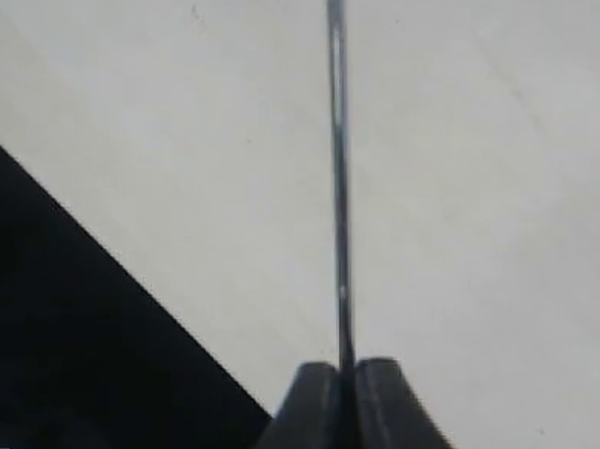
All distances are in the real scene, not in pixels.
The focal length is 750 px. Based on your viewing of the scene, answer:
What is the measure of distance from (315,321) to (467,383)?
0.189ft

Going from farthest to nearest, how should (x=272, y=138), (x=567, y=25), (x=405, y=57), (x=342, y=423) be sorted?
(x=272, y=138)
(x=405, y=57)
(x=567, y=25)
(x=342, y=423)

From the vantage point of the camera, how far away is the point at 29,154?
11.92 inches

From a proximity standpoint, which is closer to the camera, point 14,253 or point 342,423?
point 342,423

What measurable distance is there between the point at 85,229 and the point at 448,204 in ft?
0.479

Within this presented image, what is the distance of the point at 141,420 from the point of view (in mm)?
405

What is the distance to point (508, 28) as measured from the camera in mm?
222

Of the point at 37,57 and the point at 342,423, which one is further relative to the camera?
the point at 37,57

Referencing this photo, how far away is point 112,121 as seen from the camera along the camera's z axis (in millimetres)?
284

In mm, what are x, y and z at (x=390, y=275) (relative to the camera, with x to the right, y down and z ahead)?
(31, 17, 257)

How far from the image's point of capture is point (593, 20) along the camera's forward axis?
0.698ft

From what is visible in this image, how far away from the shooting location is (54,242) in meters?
0.345

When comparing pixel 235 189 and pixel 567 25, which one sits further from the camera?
pixel 235 189

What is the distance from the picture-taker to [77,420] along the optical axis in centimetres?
41.5

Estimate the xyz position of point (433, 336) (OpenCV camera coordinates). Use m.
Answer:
(0.046, 0.038, 0.256)

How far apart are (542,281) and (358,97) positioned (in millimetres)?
84

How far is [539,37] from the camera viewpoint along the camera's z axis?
219mm

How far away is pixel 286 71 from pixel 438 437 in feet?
0.592

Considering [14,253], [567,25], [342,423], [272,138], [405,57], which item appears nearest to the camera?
[342,423]

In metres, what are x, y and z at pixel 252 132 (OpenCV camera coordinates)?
(-0.016, -0.032, 0.263)

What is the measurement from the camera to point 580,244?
9.04 inches

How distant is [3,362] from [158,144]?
13.5cm

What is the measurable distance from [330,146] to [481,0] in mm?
67
